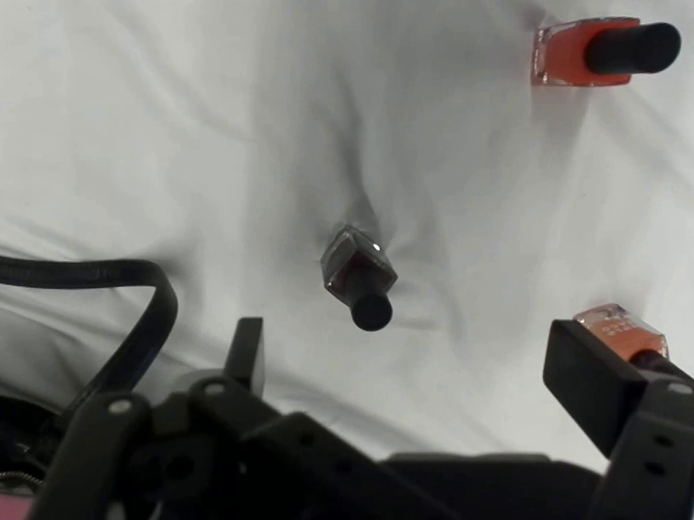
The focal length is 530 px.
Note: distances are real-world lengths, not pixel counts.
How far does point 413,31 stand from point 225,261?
0.153 m

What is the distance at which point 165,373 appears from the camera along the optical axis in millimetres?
305

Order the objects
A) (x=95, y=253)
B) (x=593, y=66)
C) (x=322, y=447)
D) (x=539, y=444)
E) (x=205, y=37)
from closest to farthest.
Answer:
(x=322, y=447) → (x=593, y=66) → (x=205, y=37) → (x=95, y=253) → (x=539, y=444)

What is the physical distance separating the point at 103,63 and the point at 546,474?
25.9 cm

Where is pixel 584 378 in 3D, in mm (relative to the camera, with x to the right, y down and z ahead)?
(62, 31, 144)

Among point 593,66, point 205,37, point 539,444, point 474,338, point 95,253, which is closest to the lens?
point 593,66

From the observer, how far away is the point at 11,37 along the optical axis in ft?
0.807

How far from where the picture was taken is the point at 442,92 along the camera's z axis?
27.4cm

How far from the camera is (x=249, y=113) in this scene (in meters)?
0.268

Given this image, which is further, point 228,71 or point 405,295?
point 405,295

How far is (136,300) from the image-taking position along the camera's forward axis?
289 millimetres

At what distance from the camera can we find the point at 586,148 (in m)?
0.290

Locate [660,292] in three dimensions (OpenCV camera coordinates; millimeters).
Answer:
(180, 19, 321)

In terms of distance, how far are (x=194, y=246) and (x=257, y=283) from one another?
0.133 ft

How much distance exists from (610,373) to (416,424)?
217 mm

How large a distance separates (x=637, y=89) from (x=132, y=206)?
0.268m

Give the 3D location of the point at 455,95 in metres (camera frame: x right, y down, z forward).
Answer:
(0.054, -0.084, 0.275)

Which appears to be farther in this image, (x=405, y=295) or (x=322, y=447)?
(x=405, y=295)

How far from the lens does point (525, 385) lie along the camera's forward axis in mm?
333

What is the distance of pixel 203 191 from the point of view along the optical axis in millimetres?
278

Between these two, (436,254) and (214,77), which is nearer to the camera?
(214,77)

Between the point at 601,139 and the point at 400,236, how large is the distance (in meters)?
0.115

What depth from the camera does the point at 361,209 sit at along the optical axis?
0.947ft
